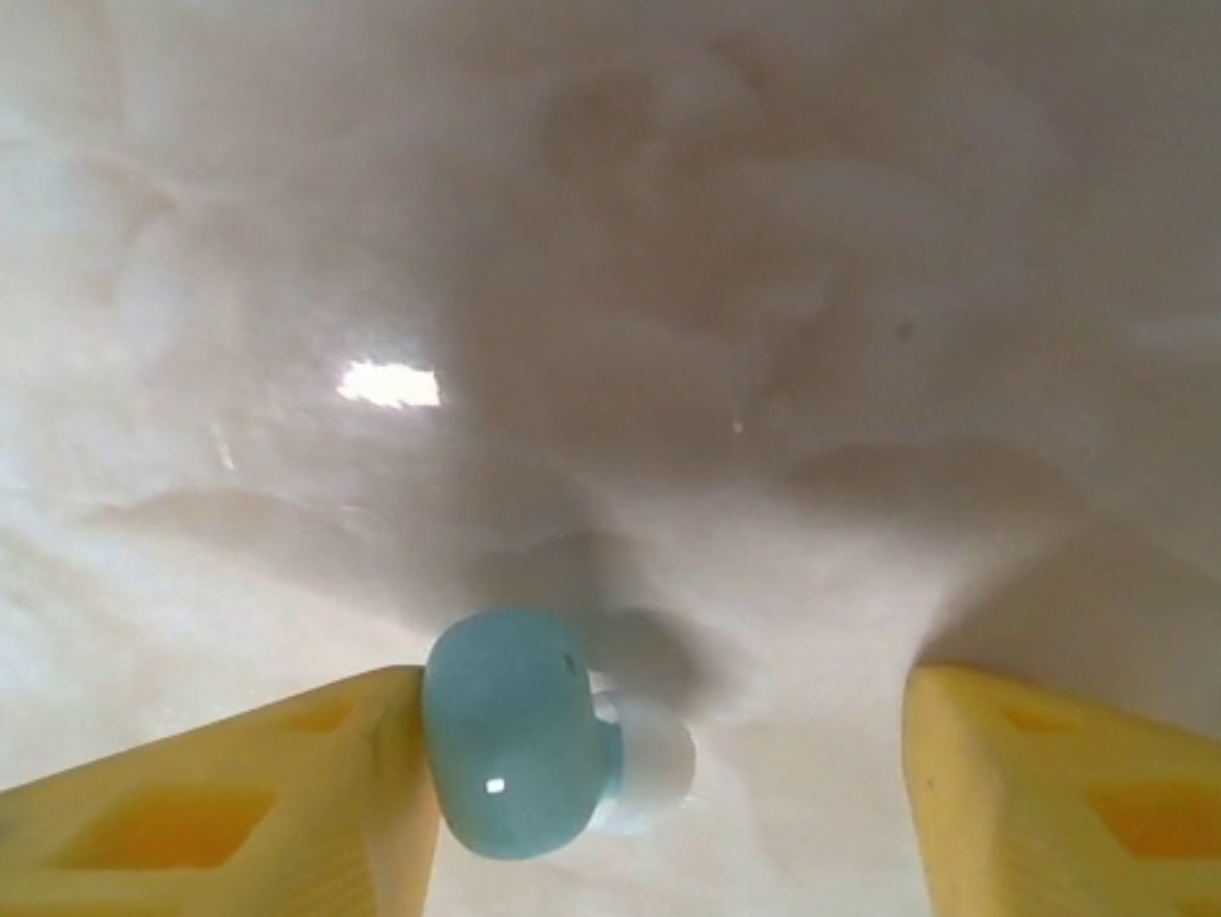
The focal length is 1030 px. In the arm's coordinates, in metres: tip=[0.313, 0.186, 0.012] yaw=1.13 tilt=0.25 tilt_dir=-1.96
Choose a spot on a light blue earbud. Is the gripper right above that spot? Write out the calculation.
Light blue earbud: pixel (531, 767)
Going straight down, the gripper lands at: (687, 693)
Gap right in the picture ≈ -0.010 m
Gap up in the picture ≈ 0.002 m
Picture right, in the arm's axes = (cos(yaw), sin(yaw)) = (cos(1.13), sin(1.13)) = (0.427, 0.904)
Picture up, in the arm's axes = (-sin(yaw), cos(yaw)) = (-0.904, 0.427)
Move = gap right × picture right + gap up × picture up = -0.010 × (0.427, 0.904) + 0.002 × (-0.904, 0.427) = (-0.006, -0.008) m
Goal = tip + move = (0.313, 0.186) + (-0.006, -0.008) = (0.307, 0.178) m
Length of the move = √((-0.006)² + (-0.008)²) = 0.010 m
Lined up (within 0.02 m)? 0.010 < 0.02, so yes
